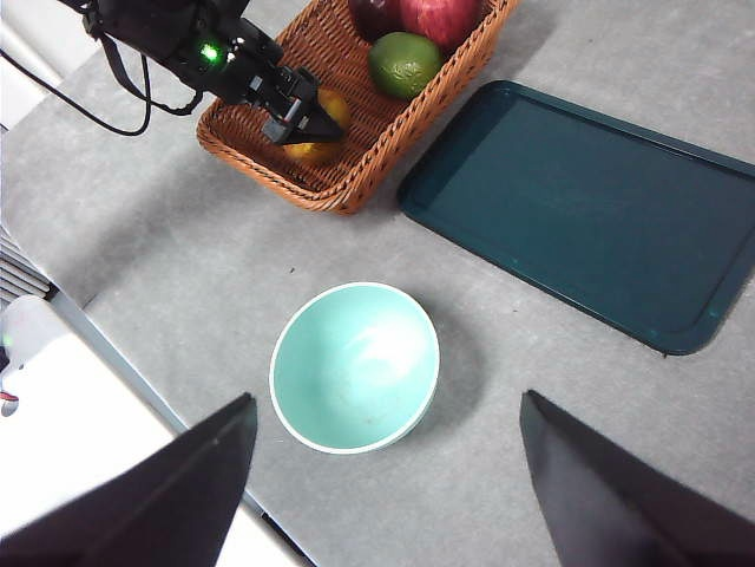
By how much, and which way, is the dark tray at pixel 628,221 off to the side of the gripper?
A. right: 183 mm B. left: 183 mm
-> A
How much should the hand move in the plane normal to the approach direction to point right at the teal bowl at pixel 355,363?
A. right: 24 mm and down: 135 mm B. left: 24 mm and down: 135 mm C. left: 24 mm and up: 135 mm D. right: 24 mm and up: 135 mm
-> B
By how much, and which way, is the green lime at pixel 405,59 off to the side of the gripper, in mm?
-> right: 16 mm
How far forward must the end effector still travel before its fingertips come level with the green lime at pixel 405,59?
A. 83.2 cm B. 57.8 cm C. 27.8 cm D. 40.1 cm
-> D
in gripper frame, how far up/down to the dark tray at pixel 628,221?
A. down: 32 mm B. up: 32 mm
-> A
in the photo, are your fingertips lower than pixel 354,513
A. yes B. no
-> B
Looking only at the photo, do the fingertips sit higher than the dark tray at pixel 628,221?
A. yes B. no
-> B
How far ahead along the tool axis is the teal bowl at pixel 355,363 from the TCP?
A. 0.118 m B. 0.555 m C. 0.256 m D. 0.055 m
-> C
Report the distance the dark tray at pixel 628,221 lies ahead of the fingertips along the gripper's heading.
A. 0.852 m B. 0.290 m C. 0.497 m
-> B
